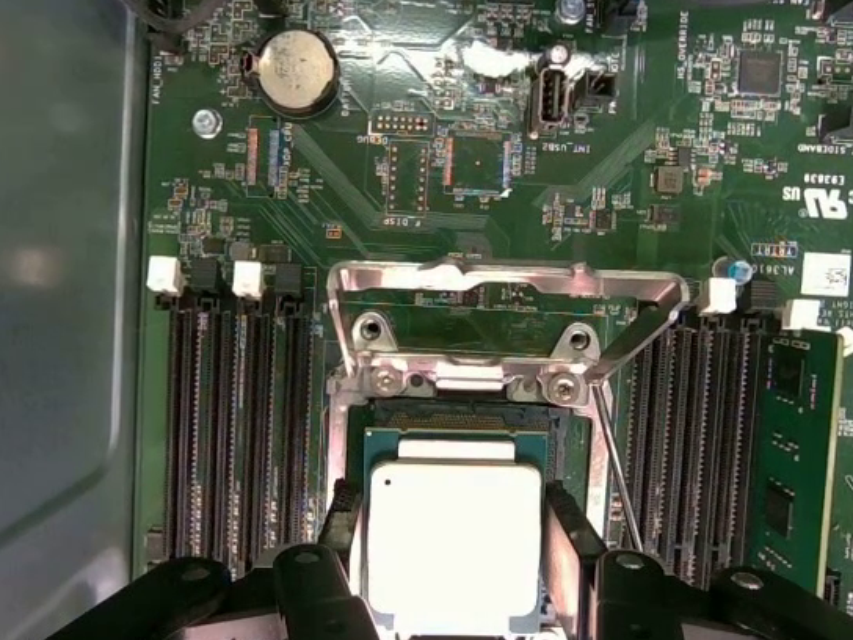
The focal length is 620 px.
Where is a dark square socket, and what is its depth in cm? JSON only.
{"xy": [463, 418], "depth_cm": 15.9}
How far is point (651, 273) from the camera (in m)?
0.168
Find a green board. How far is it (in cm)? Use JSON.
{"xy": [394, 239], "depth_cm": 16.8}
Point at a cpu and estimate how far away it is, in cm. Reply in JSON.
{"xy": [455, 523], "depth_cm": 14.8}
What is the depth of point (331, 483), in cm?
17.0
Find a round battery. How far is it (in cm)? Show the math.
Pixel: (300, 71)
Opposite edges: (269, 36), (323, 109)
Span in pixels = sqrt((323 - 269)**2 + (109 - 36)**2) = 91 px
True span ~ 2.3 cm
Distance from the camera = focal length * true span / span in pixels = 620 * 2.3 / 91 = 15.7 cm
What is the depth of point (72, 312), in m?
0.141
